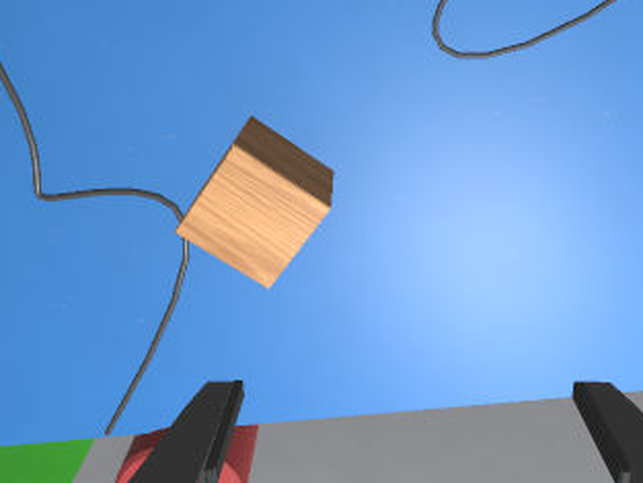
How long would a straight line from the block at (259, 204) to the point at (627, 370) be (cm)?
28.0 cm
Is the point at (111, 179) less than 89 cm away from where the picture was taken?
Yep
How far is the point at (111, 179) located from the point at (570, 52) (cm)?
26.9 cm
